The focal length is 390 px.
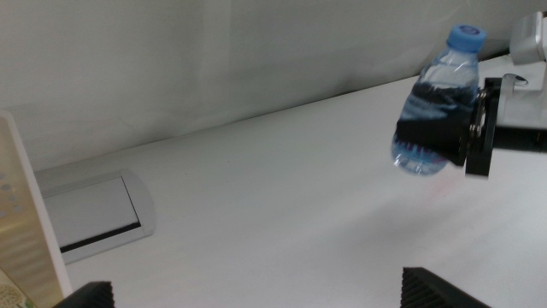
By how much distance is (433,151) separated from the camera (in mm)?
378

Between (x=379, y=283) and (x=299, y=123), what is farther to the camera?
(x=299, y=123)

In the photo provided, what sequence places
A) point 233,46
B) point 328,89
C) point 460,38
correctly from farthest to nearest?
point 328,89 → point 233,46 → point 460,38

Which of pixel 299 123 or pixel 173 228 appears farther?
pixel 299 123

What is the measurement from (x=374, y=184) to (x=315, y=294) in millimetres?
179

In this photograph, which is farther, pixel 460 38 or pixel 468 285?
pixel 468 285

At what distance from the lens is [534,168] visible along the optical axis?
0.56 metres

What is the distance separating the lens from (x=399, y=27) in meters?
0.70

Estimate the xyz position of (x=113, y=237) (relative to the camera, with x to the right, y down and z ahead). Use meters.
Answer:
(-0.187, 0.092, 0.443)

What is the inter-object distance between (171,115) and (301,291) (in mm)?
298

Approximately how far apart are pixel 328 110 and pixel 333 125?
0.03 metres

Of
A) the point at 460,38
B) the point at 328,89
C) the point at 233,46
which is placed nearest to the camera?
the point at 460,38

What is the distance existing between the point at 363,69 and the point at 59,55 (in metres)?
0.50

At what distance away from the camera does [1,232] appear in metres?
0.42

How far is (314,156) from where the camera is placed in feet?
1.81

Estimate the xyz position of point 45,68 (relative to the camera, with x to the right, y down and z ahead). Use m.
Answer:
(-0.250, -0.095, 0.418)

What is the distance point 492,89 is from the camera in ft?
1.12

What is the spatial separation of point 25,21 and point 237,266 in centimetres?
32.9

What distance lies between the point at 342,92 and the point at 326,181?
0.26 m

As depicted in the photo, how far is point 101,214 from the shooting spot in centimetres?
46.8

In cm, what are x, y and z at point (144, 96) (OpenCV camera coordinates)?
(-17.3, -7.9, 50.2)

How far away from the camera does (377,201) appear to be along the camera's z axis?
1.642 ft

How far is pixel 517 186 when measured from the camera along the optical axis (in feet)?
1.75
